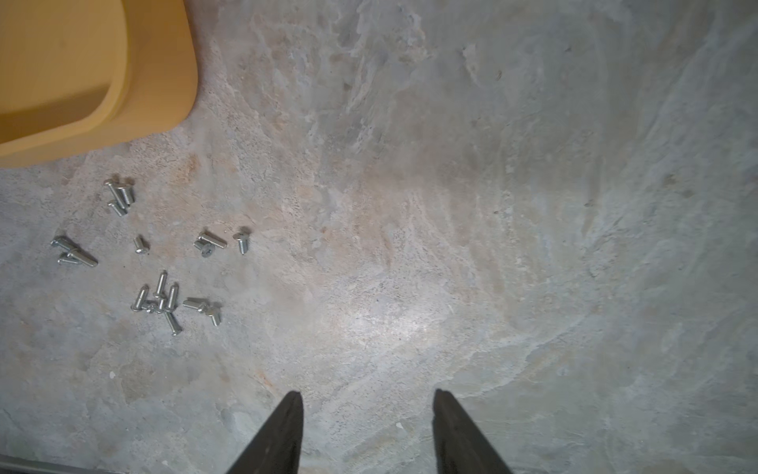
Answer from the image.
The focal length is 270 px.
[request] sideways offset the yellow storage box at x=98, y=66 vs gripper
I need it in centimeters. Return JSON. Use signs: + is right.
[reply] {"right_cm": -20.9}
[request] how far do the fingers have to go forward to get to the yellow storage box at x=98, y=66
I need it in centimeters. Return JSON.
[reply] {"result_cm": 17.8}
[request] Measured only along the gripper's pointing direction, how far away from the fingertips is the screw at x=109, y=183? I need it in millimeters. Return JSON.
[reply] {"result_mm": 160}
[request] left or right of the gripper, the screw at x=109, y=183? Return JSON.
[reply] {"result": "left"}
